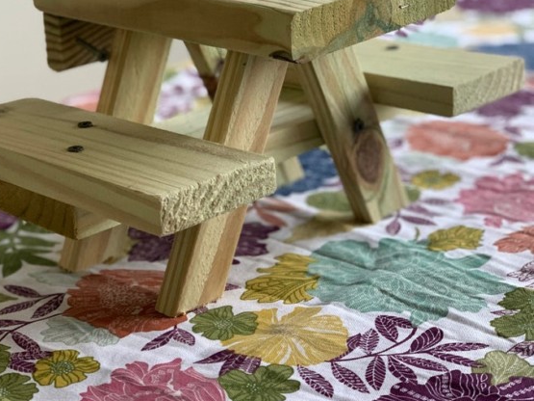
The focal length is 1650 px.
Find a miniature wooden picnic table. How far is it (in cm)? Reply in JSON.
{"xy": [257, 69], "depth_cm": 76.4}
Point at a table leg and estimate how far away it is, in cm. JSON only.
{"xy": [223, 232], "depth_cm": 77.6}
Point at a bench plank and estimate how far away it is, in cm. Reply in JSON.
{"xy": [105, 162], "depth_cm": 73.0}
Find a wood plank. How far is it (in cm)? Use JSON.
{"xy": [249, 4], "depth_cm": 73.2}
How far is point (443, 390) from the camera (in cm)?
69.8
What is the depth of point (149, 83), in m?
0.844
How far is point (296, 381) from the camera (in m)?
0.710
